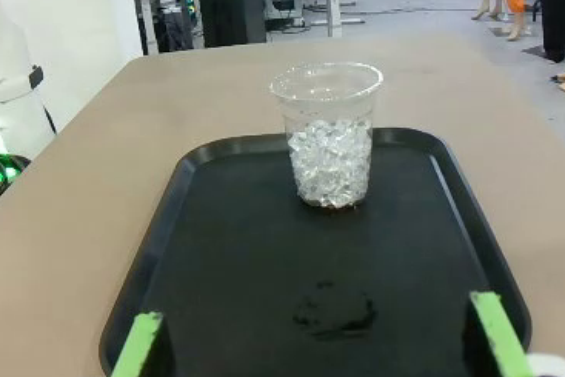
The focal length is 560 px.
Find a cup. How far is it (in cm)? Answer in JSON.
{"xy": [325, 134], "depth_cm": 41.1}
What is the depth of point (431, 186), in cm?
45.4
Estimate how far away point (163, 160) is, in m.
0.576
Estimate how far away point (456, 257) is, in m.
0.363
